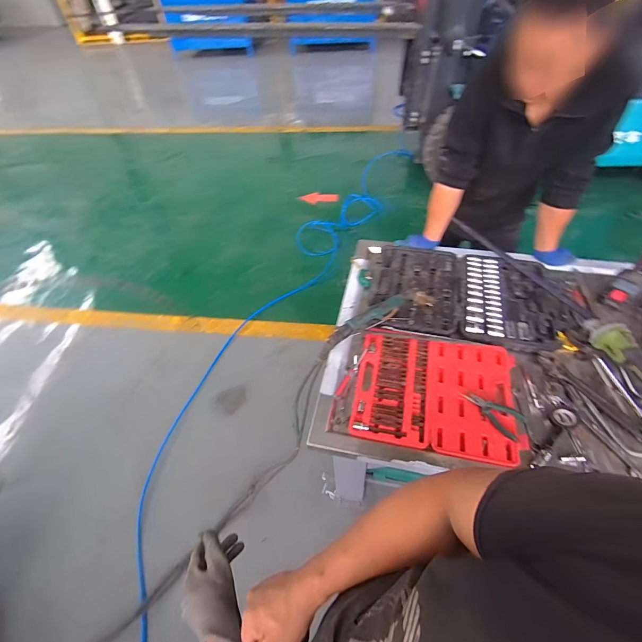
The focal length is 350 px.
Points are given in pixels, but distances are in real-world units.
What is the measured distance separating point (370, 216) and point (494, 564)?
83.60 inches

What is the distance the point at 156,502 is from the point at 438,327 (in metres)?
1.19

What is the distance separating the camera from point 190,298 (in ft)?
7.45

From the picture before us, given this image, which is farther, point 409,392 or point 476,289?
point 476,289

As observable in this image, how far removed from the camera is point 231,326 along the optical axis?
2062mm

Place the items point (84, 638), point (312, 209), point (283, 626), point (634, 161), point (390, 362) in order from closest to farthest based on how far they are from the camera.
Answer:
1. point (283, 626)
2. point (390, 362)
3. point (84, 638)
4. point (634, 161)
5. point (312, 209)

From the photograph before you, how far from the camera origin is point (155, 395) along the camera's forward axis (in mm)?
1852

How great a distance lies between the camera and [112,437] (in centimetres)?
168.1

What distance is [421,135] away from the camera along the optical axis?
203.5cm

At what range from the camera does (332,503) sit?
1218 millimetres

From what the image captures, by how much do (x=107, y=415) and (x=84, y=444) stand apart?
15.7cm

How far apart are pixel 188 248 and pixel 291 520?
1.79 m

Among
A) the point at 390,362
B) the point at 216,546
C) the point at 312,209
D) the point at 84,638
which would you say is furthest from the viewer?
the point at 312,209

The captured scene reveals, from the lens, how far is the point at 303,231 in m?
2.20

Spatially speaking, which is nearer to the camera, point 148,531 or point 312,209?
point 148,531

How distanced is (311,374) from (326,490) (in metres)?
0.50

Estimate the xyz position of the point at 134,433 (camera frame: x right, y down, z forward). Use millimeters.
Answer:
(-932, 563, 1733)

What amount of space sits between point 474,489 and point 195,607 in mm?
427

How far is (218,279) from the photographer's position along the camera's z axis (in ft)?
7.46

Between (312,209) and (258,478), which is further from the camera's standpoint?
(312,209)

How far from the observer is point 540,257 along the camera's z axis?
3.449 ft

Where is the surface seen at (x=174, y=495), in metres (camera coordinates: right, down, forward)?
(-0.547, 0.652, 1.298)

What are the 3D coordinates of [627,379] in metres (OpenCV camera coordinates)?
(0.680, 0.130, 0.770)
